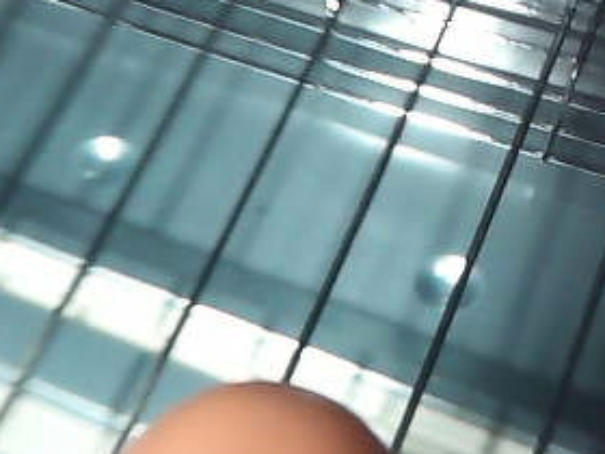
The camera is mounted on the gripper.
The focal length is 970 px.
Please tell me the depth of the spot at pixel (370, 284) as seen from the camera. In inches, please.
Roughly 9.7 in.
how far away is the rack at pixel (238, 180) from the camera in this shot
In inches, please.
The depth is 10.5 in.
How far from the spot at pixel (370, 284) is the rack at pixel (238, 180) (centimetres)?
Roughly 4.8 cm in a straight line.
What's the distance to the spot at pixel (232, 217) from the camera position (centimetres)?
25.9 cm or so.
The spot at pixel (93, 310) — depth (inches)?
I'd estimate 9.5 in.
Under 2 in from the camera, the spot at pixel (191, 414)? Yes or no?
no
